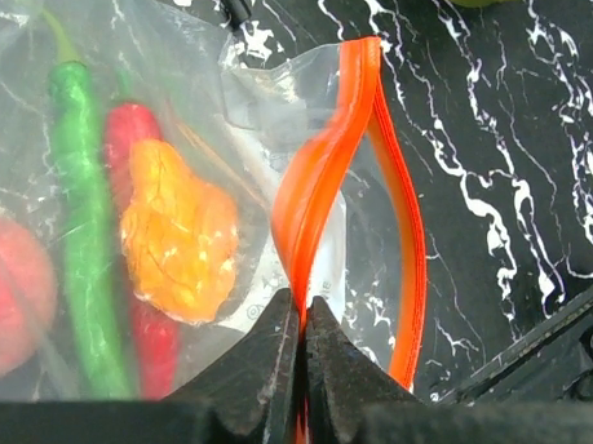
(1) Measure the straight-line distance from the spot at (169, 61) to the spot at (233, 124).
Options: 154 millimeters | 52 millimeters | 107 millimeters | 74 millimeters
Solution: 52 millimeters
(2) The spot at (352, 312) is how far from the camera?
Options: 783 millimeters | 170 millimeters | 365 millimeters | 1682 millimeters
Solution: 365 millimeters
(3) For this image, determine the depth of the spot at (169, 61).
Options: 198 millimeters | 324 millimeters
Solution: 324 millimeters
